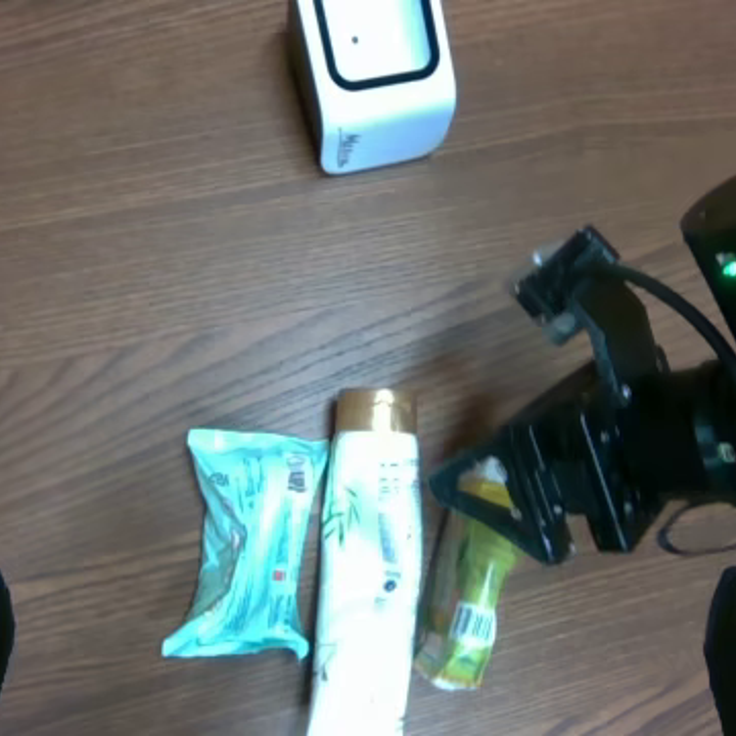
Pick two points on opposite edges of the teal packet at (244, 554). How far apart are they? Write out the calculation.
Real size: about 12.1 cm
Endpoints: (234, 652), (257, 434)
Size in pixels = sqrt((257 - 234)^2 + (652 - 434)^2) = 219 px
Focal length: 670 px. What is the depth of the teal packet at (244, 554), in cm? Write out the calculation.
Depth = focal length * real size / size in pixels = 670 * 12.1 / 219 = 37.0 cm
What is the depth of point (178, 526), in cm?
39.8
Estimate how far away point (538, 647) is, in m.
0.415
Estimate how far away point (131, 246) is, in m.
0.428
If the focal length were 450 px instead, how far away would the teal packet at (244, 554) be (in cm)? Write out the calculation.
Depth = focal length * real size / size in pixels = 450 * 12.1 / 219 = 24.9 cm
